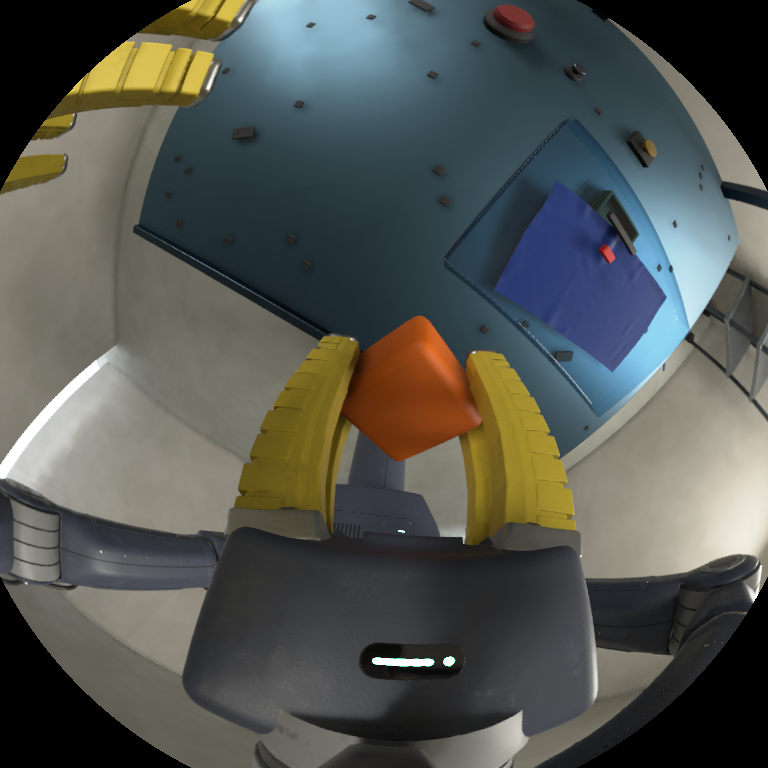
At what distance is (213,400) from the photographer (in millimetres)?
1949

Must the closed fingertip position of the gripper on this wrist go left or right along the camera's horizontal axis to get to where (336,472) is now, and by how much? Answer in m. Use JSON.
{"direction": "left", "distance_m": 0.037}

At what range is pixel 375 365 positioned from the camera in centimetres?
11.3

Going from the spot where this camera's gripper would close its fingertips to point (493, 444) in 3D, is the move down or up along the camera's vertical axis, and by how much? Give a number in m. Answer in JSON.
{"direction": "down", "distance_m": 0.025}

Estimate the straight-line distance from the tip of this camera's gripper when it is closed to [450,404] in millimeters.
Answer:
37

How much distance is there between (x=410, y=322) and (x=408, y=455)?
71mm

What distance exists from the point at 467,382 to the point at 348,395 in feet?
0.200

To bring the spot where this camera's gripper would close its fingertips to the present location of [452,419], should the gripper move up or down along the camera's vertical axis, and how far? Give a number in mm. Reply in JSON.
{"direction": "down", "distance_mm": 19}

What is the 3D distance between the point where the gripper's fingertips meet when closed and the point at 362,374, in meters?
0.039

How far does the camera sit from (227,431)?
2174 millimetres

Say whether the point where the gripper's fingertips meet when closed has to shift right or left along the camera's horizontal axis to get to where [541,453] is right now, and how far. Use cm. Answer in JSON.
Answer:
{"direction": "right", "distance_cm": 3.8}

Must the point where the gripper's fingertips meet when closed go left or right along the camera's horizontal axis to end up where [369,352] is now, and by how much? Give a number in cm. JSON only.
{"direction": "left", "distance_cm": 2.3}

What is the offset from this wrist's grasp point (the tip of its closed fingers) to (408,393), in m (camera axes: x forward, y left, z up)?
(-0.033, 0.004, -0.007)

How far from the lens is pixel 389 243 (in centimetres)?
45.0

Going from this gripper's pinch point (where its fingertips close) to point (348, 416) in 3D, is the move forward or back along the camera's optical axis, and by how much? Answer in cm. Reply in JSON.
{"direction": "back", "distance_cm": 2.1}

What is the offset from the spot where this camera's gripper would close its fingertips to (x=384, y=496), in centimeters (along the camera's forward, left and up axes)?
(35.8, 1.4, -23.7)

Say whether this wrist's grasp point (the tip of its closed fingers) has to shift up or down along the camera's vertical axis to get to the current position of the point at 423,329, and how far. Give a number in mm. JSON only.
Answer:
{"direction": "up", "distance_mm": 22}

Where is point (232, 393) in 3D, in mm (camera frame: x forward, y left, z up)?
(1871, 1240, -78)

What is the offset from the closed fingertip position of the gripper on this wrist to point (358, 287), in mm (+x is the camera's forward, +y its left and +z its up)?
(362, 68, 197)

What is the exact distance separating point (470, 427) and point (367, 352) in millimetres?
65
